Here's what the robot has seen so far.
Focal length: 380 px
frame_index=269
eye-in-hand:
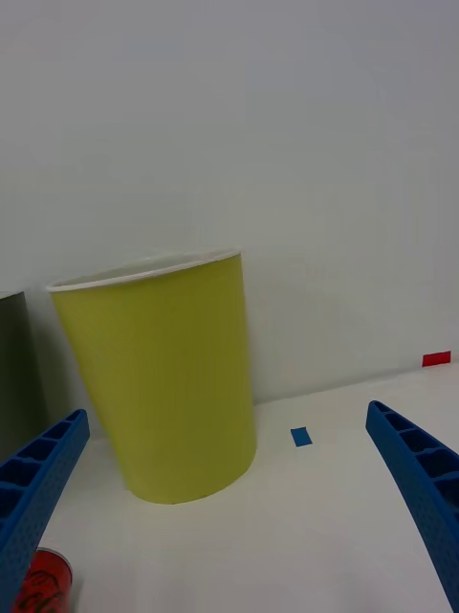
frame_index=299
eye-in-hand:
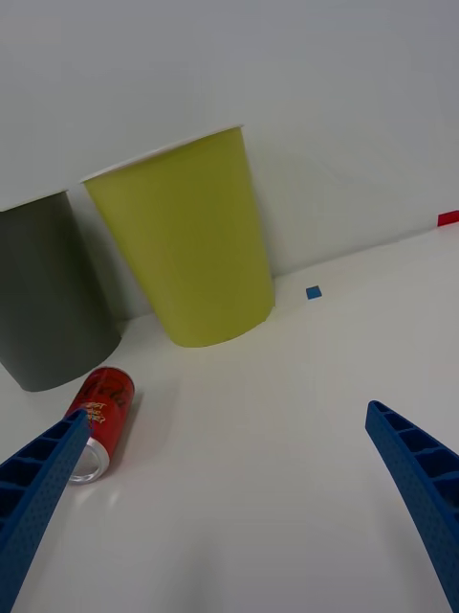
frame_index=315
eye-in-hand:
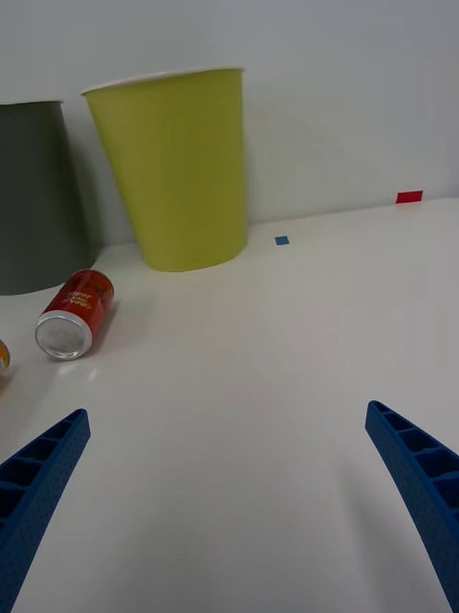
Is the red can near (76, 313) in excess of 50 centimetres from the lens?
no
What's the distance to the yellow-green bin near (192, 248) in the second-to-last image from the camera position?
41.5 centimetres.
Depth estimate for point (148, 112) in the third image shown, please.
40.6 centimetres.
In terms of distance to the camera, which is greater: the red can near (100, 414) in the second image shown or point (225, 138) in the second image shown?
The farther one is point (225, 138) in the second image shown.
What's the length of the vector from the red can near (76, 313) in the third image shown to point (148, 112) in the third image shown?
About 23.4 centimetres.
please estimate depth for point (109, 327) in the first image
About 31.9 centimetres from the camera.
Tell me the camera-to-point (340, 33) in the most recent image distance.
Roughly 52.5 centimetres.
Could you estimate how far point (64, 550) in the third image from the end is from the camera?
The depth is 33.7 centimetres.
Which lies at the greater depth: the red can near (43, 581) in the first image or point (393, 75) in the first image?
It would be point (393, 75) in the first image.
